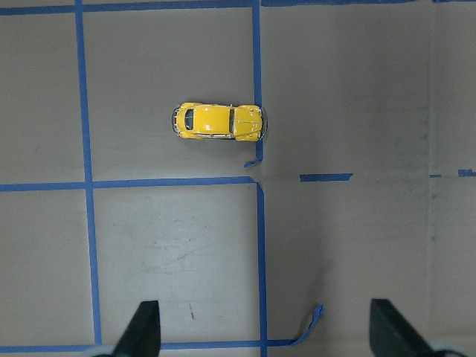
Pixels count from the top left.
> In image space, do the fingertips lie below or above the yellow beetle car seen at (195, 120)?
The fingertips appear below the yellow beetle car seen at (195, 120) in the frame.
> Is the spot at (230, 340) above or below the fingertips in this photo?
The spot at (230, 340) appears below the fingertips in the photo.
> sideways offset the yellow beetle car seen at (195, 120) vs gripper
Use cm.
6.9cm to the left, more or less.
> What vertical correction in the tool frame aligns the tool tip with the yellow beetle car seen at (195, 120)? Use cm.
It's 10.3cm up in the gripper's frame.
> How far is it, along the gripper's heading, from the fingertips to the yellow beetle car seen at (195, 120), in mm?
292mm.
